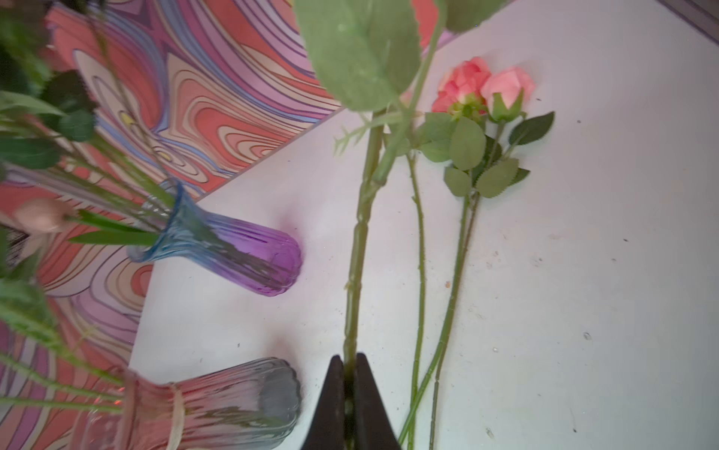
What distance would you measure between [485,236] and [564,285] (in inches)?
3.32

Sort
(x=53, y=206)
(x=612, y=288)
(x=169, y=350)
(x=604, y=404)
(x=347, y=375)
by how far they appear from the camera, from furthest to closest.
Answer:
(x=169, y=350), (x=53, y=206), (x=612, y=288), (x=604, y=404), (x=347, y=375)

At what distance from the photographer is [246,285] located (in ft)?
1.277

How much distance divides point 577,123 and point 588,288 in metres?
0.180

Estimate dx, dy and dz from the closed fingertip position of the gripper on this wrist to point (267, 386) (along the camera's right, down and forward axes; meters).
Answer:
(-0.095, 0.140, 0.222)

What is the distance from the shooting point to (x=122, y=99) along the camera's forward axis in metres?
0.525

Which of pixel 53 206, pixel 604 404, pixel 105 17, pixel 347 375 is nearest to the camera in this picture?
pixel 347 375

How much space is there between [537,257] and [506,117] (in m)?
0.165

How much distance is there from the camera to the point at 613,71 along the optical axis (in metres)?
0.292

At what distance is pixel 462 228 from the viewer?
1.036ft

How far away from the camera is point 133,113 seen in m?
0.552

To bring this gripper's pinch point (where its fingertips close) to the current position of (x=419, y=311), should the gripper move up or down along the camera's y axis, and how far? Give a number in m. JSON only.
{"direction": "down", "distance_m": 0.050}

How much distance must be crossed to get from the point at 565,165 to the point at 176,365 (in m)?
0.735

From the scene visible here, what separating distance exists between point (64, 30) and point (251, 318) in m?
0.559

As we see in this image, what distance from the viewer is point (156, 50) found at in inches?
18.01

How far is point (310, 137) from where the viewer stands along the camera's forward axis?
565 mm

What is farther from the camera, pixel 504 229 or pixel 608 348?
pixel 504 229

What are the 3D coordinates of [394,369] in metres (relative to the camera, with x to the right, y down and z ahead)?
(0.061, 0.165, 0.304)

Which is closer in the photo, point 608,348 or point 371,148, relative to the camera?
point 371,148

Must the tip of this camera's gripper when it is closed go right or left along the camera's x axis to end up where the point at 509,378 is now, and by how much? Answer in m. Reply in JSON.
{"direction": "right", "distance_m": 0.164}

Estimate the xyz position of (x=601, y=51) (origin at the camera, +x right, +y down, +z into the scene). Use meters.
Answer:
(0.315, -0.198, 0.307)

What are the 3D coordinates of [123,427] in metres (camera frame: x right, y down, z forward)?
(-0.170, 0.146, 0.193)

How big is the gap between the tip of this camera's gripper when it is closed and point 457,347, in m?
0.236

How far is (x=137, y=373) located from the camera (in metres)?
0.225

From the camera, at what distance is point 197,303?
0.570m

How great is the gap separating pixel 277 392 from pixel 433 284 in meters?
0.236
